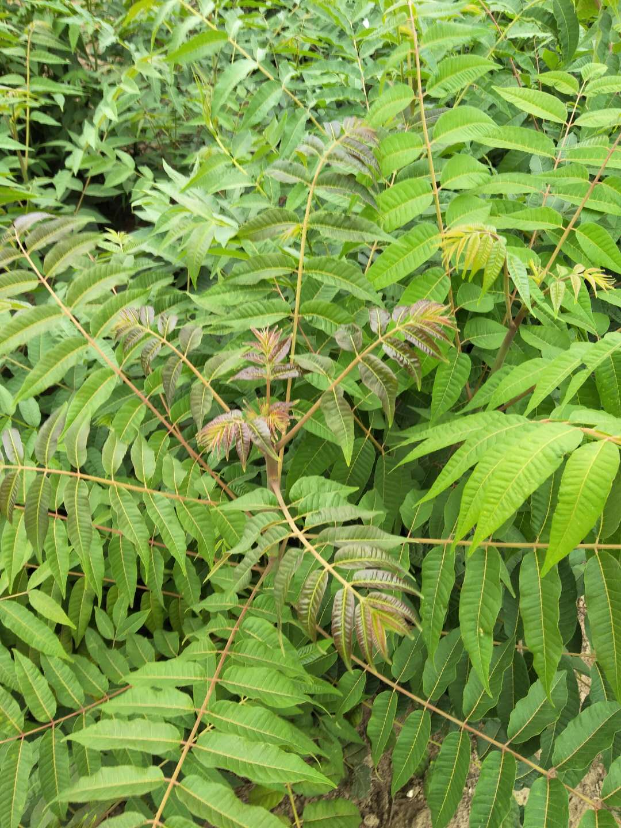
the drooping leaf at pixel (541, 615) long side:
119 millimeters.
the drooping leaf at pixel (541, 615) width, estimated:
29 millimeters.
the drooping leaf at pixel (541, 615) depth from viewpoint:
603 millimeters.
